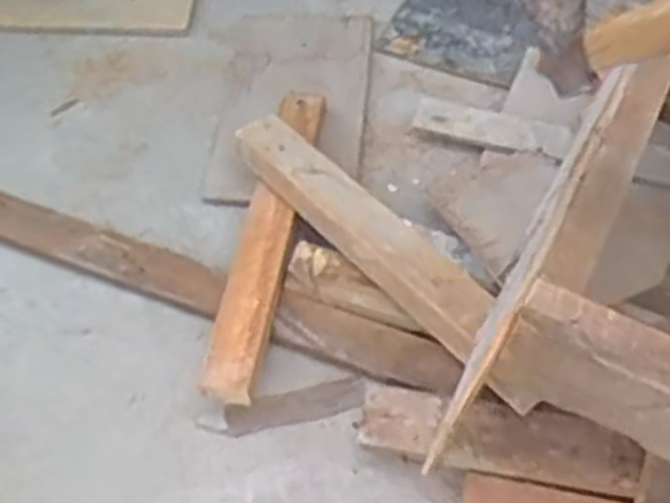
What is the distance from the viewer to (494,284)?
1047 millimetres

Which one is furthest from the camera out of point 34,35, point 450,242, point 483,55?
point 34,35

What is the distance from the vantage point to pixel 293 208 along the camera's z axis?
3.718 feet

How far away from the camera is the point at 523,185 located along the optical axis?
1149 mm

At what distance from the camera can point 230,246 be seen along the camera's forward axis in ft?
3.924

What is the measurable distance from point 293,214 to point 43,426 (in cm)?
39.1

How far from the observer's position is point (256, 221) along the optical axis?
1.143m

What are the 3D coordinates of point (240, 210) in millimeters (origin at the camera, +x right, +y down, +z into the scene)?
(-127, -54, 1242)

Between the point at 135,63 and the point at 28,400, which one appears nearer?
the point at 28,400

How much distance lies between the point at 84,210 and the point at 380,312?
0.439 meters

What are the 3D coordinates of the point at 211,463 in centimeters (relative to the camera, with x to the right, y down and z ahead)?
(-13.9, 23.8, 106.4)

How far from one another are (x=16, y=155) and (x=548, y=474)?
85.9 centimetres

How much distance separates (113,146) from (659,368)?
906 millimetres

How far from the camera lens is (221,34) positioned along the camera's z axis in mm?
1441

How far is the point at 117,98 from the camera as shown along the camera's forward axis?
4.673ft

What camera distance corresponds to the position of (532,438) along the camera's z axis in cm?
97.4

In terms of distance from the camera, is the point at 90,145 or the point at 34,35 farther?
the point at 34,35

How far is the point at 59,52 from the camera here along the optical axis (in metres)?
1.499

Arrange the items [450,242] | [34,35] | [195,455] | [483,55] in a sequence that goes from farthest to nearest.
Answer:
[34,35] > [483,55] > [450,242] > [195,455]

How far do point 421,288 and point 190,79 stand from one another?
56.6cm

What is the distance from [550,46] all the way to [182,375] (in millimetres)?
685

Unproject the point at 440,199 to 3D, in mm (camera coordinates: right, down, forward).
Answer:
(132, -65, 1178)

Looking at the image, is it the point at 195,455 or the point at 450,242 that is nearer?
the point at 195,455
